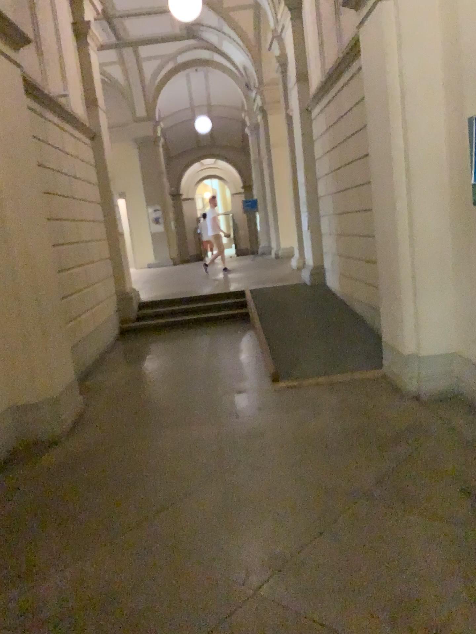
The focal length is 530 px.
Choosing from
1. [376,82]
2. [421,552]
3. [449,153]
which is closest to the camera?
[421,552]

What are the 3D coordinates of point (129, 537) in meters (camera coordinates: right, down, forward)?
(-0.54, 1.10, 2.62)

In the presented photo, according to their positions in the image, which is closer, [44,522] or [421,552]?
[421,552]

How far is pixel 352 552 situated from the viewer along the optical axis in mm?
2303

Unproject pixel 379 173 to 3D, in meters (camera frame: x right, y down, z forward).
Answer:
(1.04, -1.05, 3.94)

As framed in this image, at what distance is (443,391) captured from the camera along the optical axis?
405 centimetres

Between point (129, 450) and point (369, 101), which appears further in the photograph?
point (369, 101)

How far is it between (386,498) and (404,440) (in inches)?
27.9

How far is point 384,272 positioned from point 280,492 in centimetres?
203

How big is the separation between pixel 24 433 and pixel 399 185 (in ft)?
10.8

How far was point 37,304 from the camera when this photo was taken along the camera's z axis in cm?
399

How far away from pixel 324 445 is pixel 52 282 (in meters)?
2.45

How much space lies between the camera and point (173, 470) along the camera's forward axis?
3.30 meters

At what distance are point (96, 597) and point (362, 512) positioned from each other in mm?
1268

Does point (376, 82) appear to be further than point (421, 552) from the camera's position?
Yes

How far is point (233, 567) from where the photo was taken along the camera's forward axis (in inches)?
90.5

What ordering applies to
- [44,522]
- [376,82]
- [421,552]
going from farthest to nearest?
[376,82]
[44,522]
[421,552]

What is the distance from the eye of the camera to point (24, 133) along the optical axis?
3.97 metres

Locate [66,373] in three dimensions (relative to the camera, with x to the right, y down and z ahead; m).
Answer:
(-1.39, 0.47, 4.29)

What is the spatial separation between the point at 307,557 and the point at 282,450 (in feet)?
3.66

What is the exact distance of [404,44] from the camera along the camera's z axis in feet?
12.0

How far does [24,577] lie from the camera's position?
7.89 ft

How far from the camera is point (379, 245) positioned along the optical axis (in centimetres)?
412
